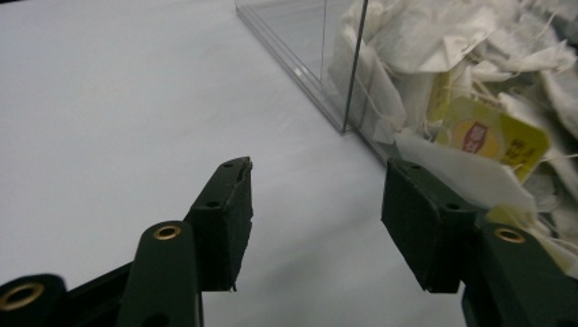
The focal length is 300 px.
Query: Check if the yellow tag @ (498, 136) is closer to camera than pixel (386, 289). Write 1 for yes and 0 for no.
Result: 1
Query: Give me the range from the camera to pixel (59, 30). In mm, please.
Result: Roughly 263 mm.
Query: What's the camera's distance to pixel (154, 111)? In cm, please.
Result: Roughly 19.1 cm.
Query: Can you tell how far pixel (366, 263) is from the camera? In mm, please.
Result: Roughly 127 mm.
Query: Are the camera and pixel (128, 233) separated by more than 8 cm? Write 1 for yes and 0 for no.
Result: 1
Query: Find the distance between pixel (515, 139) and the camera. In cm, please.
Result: Roughly 9.1 cm.
